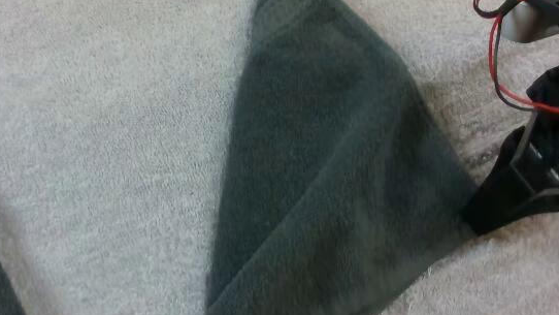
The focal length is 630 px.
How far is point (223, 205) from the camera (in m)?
0.365
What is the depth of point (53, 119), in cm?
37.2
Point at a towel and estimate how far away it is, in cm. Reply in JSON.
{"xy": [348, 188], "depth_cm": 36.3}
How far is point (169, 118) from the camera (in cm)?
38.5
